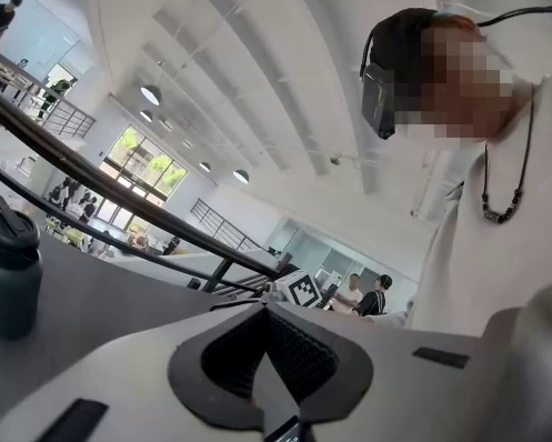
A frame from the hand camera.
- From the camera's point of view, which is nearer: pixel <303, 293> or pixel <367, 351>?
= pixel <367, 351>
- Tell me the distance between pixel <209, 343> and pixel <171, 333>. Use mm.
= 20
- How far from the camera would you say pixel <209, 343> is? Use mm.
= 62
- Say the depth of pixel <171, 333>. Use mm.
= 63
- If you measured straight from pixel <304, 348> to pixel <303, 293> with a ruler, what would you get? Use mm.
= 229
